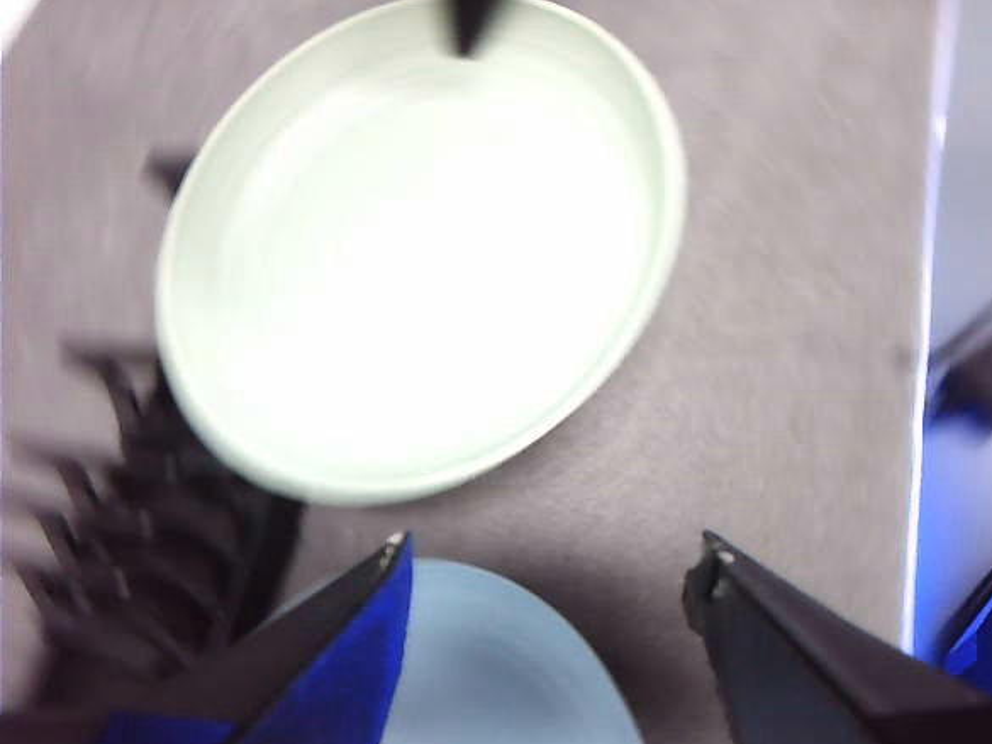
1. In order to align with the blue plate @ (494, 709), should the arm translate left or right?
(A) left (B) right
(A) left
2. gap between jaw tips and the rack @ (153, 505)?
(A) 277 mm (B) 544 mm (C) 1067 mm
(A) 277 mm
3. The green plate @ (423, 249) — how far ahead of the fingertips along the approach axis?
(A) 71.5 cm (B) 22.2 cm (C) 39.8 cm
(B) 22.2 cm
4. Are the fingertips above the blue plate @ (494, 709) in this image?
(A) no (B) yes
(B) yes
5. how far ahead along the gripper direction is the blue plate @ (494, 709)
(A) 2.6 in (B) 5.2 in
(B) 5.2 in
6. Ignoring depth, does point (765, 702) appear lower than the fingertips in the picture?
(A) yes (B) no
(A) yes
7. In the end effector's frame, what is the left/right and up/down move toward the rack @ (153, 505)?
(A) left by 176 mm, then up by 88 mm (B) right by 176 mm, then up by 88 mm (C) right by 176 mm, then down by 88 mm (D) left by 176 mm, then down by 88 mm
(D) left by 176 mm, then down by 88 mm
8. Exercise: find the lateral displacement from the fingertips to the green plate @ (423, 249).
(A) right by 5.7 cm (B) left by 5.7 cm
(B) left by 5.7 cm
